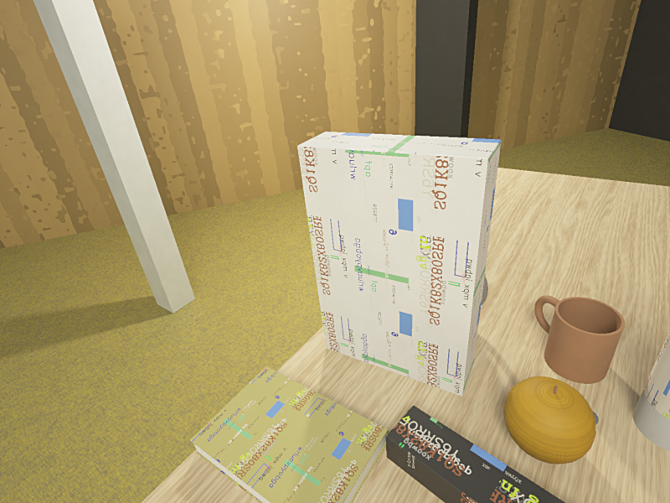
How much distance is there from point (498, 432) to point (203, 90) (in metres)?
2.496

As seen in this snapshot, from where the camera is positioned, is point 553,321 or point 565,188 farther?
point 565,188

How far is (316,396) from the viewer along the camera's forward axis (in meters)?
0.454

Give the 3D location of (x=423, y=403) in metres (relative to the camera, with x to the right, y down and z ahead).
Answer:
(0.104, 0.179, 0.456)

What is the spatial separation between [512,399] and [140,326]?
1619 millimetres

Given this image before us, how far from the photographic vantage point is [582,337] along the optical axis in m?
0.430

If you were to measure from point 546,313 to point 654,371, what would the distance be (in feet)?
0.627

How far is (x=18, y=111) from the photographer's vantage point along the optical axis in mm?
2160

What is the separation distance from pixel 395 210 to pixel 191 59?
237.8 centimetres

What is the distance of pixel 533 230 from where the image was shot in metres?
0.777

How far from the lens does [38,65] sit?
6.878 feet

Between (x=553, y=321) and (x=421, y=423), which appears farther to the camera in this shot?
(x=553, y=321)

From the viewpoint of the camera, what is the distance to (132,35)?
2.156 meters

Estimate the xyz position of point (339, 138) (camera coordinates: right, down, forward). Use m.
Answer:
(0.005, -0.119, 0.411)

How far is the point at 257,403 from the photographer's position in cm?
45.2

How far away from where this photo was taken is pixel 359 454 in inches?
15.25

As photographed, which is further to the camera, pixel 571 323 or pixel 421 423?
pixel 571 323

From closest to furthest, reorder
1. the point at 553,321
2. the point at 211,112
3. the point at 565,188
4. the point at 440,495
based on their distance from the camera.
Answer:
the point at 440,495, the point at 553,321, the point at 565,188, the point at 211,112

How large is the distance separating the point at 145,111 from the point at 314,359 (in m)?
2.346

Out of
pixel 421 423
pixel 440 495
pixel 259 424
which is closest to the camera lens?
pixel 440 495

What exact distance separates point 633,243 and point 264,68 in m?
2.281

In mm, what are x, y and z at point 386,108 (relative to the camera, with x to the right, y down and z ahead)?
(369, -1022, 2776)

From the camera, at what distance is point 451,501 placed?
1.154 feet
